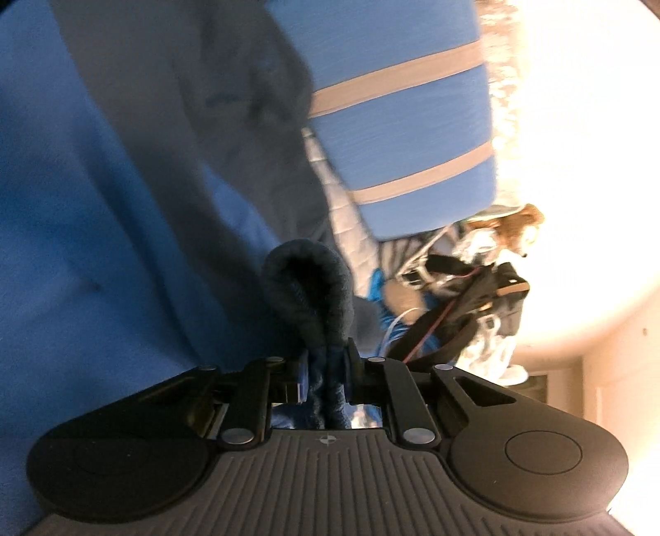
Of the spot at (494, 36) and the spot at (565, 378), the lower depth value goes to the spot at (494, 36).
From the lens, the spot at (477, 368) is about 86 cm away.
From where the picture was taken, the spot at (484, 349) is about 88 cm away.
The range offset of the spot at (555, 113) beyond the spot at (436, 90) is 20 cm.
